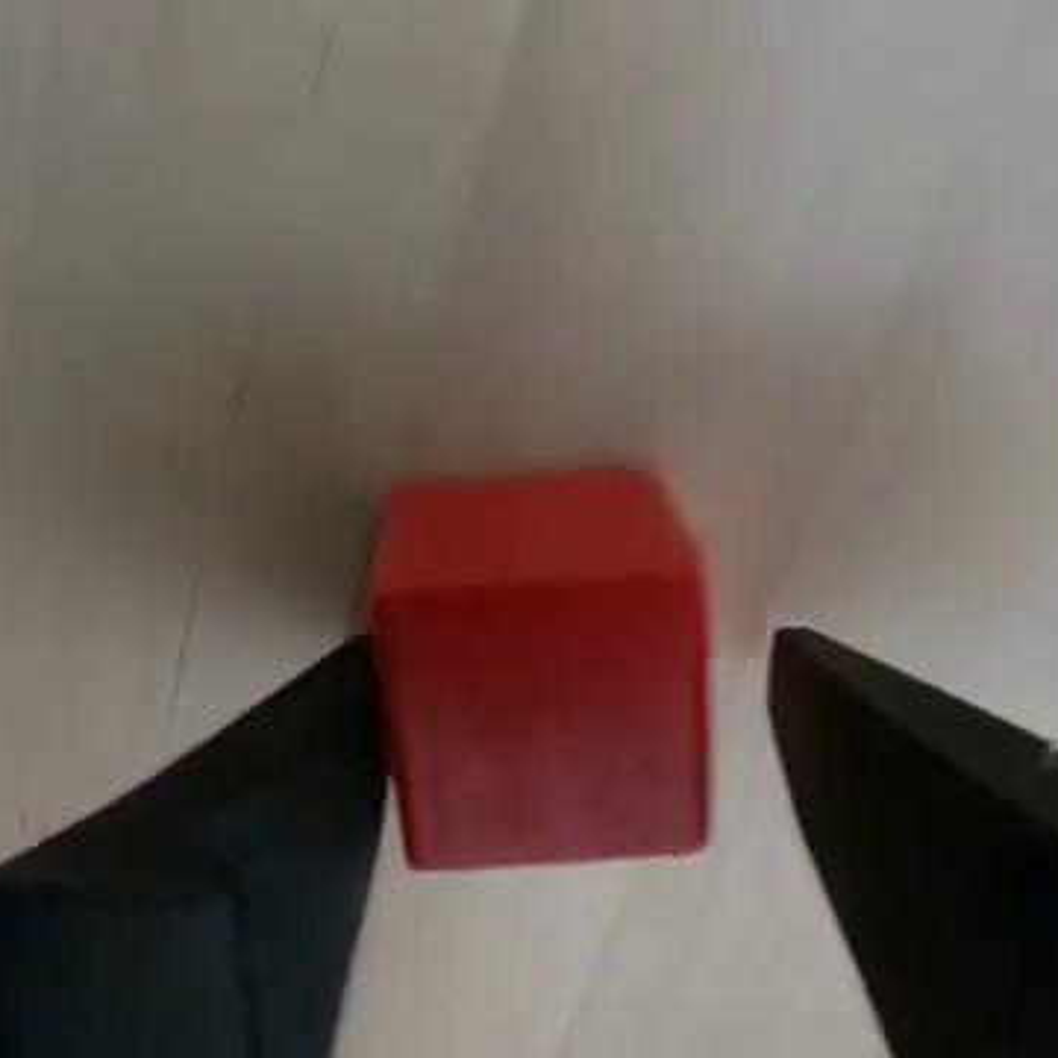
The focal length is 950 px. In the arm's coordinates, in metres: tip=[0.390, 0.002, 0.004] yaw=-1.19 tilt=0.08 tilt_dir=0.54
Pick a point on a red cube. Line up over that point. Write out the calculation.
Red cube: pixel (533, 706)
Spot straight below the gripper: (576, 691)
Error right in the image: about -0.006 m
Error up in the image: about 0.010 m
Image right, in the arm's axes = (cos(yaw), sin(yaw)) = (cos(-1.19), sin(-1.19)) = (0.372, -0.928)
Image up, in the arm's axes = (-sin(yaw), cos(yaw)) = (0.928, 0.372)
Move = error right * image right + error up * image up = -0.006 * (0.372, -0.928) + 0.010 * (0.928, 0.372) = (0.007, 0.009) m
New position = tip + move = (0.390, 0.002) + (0.007, 0.009) = (0.397, 0.011) m
Length of the move = sqrt(0.007^2 + 0.009^2) = 0.011 m
Already lined up (within 0.02 m)? 0.011 < 0.02, so yes
